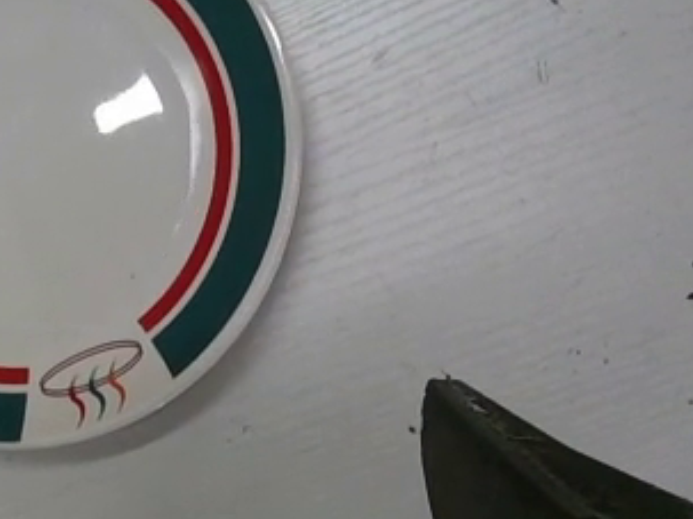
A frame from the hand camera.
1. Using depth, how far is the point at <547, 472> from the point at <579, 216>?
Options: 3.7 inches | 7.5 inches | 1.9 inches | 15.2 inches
7.5 inches
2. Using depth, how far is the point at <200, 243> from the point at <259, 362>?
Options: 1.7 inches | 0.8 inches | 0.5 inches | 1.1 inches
1.7 inches
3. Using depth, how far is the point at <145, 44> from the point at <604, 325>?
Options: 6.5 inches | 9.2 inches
6.5 inches
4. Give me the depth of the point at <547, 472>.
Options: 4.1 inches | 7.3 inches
4.1 inches
